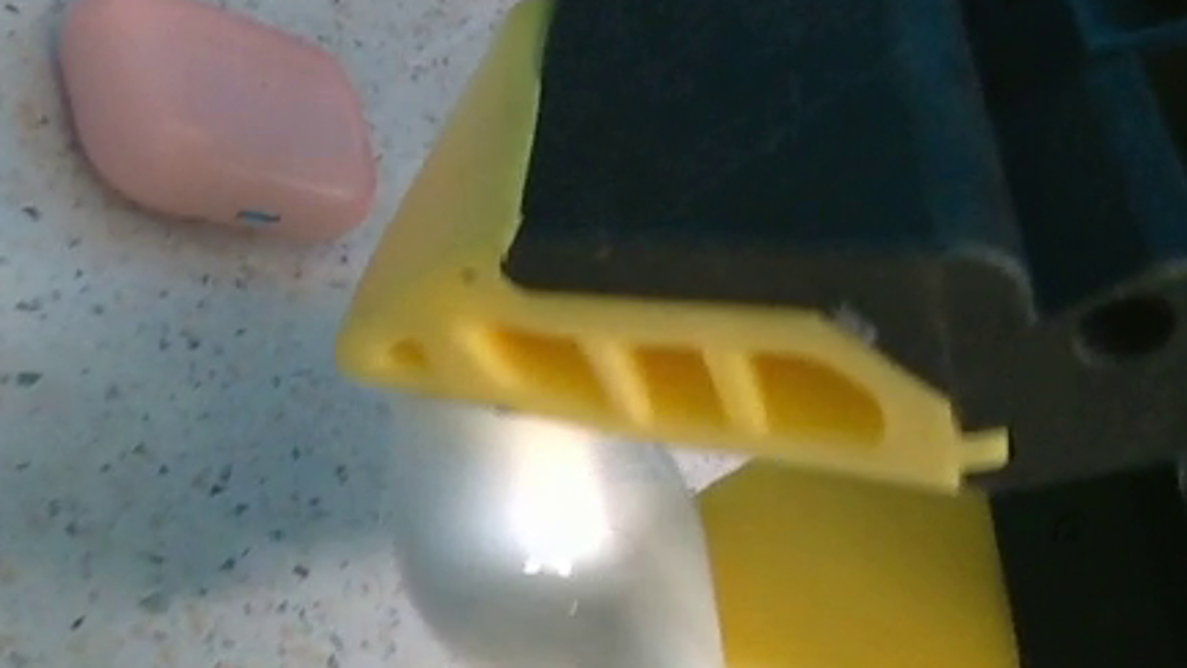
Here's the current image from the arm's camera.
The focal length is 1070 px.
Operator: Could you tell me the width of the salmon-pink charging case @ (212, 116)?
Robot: 0.058 m.
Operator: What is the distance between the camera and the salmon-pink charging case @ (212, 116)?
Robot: 0.188 m.
